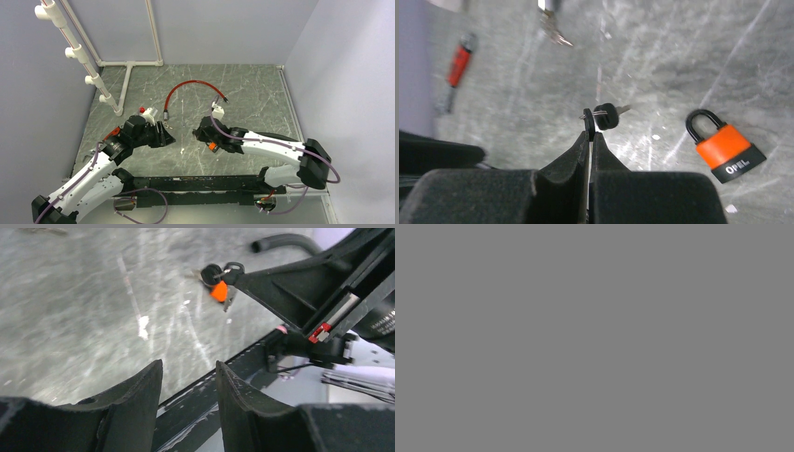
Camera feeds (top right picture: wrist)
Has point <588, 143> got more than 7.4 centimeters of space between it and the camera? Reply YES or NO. YES
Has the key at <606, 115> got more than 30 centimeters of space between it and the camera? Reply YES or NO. NO
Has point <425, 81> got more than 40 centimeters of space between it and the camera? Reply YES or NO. YES
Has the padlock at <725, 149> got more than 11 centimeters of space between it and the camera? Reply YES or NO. YES
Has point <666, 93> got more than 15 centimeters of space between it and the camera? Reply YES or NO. YES
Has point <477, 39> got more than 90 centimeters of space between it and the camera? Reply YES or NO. NO
